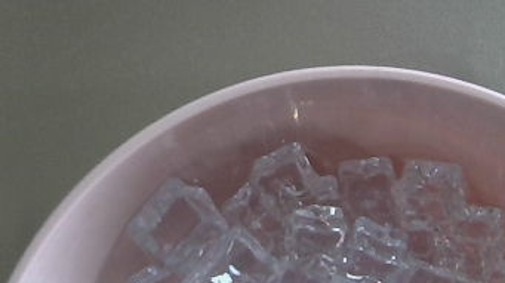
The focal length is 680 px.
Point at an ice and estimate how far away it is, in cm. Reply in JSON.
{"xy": [178, 222], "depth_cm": 23.5}
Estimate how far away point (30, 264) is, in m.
0.180
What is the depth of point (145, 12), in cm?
29.0
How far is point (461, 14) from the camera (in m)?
0.285
